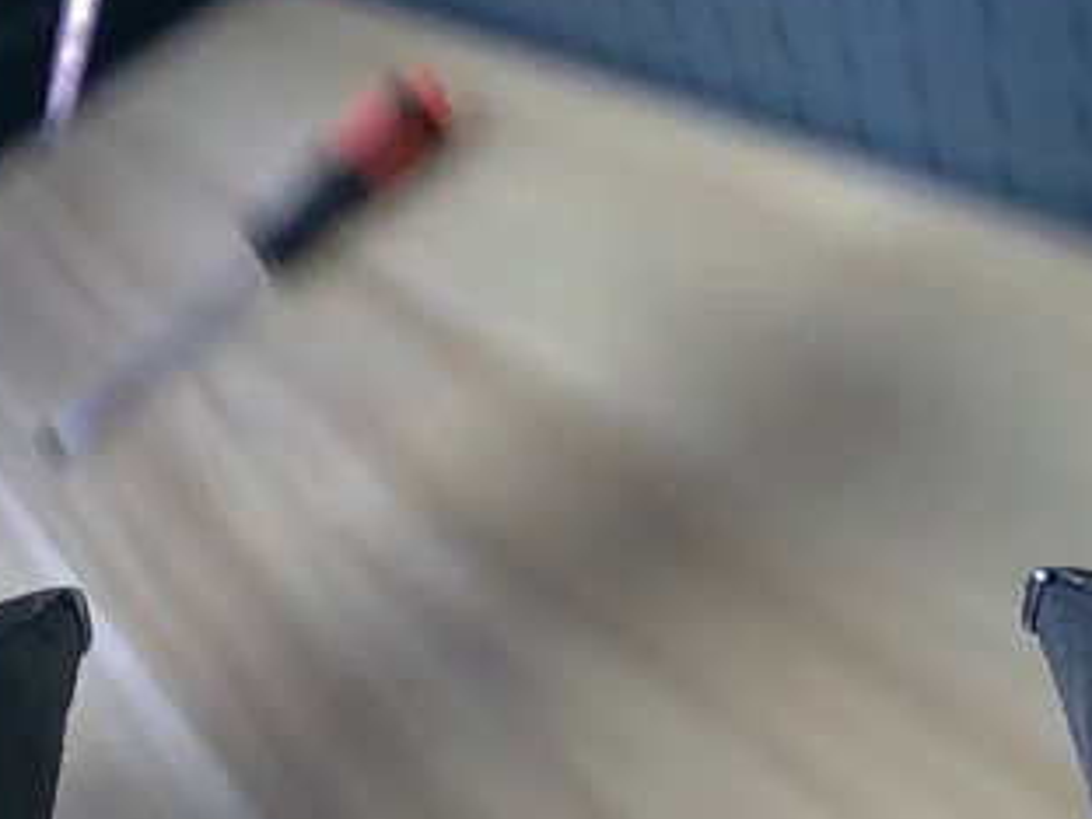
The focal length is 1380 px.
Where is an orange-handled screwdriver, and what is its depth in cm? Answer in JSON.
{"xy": [400, 124], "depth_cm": 46.7}
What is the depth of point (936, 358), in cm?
32.3
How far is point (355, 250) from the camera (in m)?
0.451
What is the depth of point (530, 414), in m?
0.366
